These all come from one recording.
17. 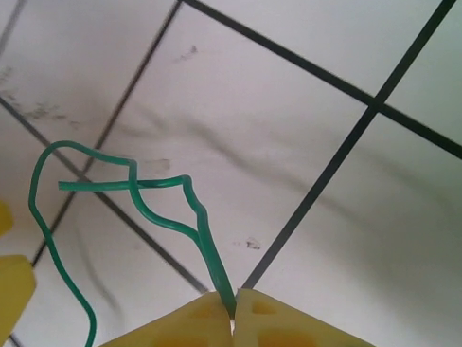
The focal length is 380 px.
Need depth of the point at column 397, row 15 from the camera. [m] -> 0.135 m
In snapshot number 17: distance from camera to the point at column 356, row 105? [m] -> 0.138 m
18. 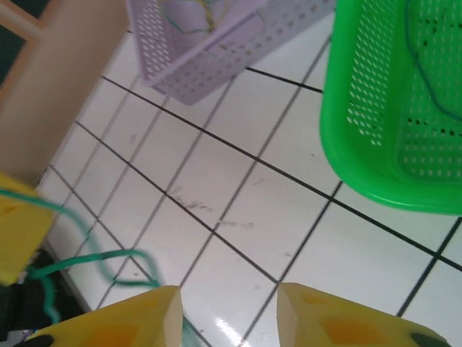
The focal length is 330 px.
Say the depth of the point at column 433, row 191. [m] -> 0.199 m
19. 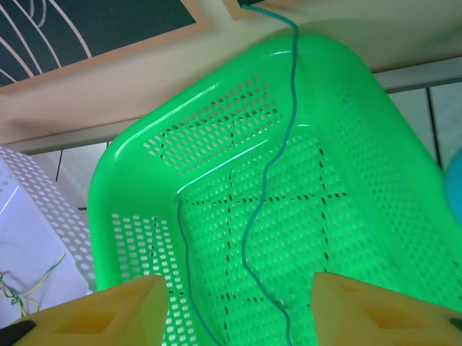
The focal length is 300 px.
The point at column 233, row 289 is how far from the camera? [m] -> 0.301 m
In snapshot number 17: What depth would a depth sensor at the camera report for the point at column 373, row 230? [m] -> 0.134 m
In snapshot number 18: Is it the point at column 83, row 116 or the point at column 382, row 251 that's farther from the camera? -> the point at column 83, row 116
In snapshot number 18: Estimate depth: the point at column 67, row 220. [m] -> 0.544 m
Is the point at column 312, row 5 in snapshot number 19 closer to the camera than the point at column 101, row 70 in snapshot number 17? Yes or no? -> no
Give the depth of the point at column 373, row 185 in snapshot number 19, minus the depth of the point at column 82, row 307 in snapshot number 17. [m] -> 0.060 m
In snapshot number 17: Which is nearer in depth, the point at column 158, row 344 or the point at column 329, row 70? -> the point at column 158, row 344
